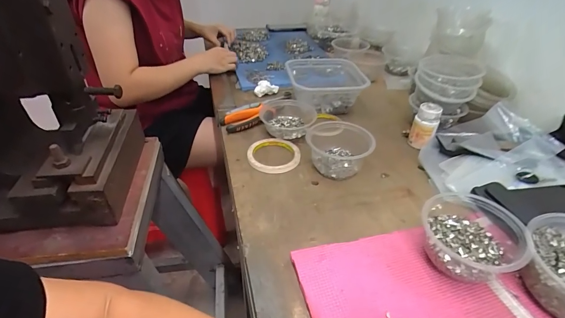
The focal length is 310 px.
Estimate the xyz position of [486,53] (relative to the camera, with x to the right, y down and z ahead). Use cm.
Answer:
(45.5, -23.6, 69.6)

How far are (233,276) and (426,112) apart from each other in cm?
79.6

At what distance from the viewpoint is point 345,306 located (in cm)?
35.3

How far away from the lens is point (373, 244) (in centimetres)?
42.1

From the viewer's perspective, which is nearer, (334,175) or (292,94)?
(334,175)

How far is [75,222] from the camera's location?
0.473 metres

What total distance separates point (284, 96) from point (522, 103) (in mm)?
558

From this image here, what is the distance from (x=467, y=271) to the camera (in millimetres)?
359

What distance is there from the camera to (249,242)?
0.434 meters

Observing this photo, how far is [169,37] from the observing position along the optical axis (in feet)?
2.864

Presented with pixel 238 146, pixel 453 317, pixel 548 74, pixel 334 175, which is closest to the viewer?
pixel 453 317

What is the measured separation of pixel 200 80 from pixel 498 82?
85.7 centimetres

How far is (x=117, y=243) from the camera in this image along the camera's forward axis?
46.8cm

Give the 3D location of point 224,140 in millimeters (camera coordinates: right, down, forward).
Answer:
(-114, -36, 617)

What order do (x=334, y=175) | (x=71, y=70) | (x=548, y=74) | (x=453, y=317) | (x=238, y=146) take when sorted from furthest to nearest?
(x=548, y=74) → (x=238, y=146) → (x=334, y=175) → (x=71, y=70) → (x=453, y=317)

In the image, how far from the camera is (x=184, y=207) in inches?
30.65

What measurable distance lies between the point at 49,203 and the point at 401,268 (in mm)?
492

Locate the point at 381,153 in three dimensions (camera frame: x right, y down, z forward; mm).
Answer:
(190, -11, 597)

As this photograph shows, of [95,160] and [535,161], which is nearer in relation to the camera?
[95,160]

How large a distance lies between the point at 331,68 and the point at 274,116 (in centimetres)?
22.6

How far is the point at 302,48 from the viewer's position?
98.3 cm

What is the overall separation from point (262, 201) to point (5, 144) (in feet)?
1.233

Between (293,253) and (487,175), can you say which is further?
(487,175)
